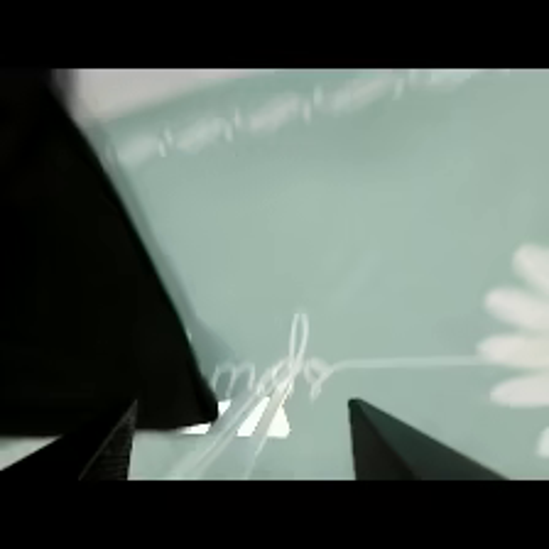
How far is the point at <535, 324> from where the picture was taken? In centimetres, please. Leave out the unit.
=> 20.9
From the camera's viewpoint, is the point at <479, 116> closer in than the point at <427, 417>? Reply YES or NO.
=> YES
Please compare the point at <172, 317> and the point at <542, 275> and say which is nearer to the camera.
=> point at <542, 275>
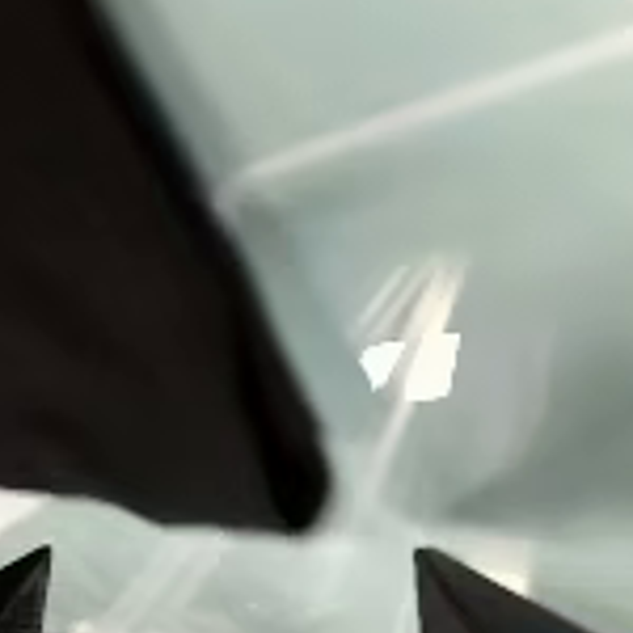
How far is the point at <521, 158> from where the picture was taken? In centimetres, please. Leave out the unit.
=> 13.0
From the camera's viewpoint, is the point at <217, 52> closer in than the point at <259, 373>? Reply YES or NO.
=> YES
